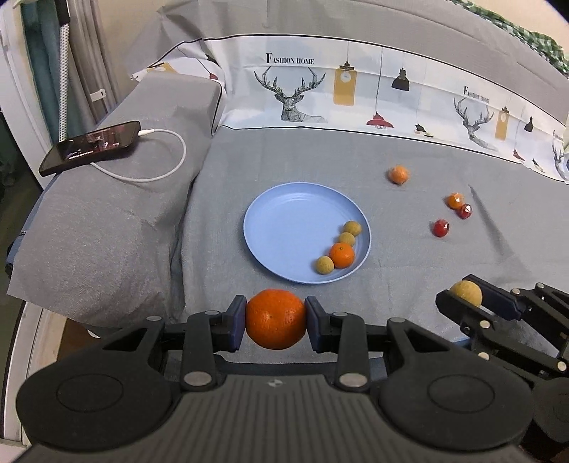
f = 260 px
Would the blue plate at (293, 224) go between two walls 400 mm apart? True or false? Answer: True.
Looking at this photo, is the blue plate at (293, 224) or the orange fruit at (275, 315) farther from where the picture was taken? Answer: My answer is the blue plate.
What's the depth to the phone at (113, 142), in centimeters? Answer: The camera is 28.8 cm from the phone at (113, 142).
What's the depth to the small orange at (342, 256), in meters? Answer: Approximately 0.367 m.
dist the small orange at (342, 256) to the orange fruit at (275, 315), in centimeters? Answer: Looks like 26.1 cm.
